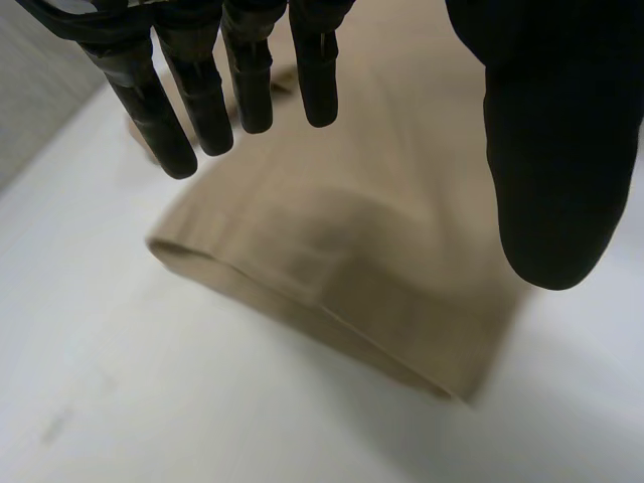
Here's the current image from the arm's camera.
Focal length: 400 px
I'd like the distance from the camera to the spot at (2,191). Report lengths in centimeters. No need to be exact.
67 cm
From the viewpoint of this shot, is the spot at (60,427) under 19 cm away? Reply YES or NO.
NO
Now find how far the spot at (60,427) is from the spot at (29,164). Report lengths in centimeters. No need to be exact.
60 cm
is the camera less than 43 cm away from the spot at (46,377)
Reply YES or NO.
YES
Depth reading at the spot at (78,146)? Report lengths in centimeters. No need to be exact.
63 cm
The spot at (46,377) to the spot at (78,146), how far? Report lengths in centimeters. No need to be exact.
45 cm
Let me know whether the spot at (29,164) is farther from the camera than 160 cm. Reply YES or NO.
NO
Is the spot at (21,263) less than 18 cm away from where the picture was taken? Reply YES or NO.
NO
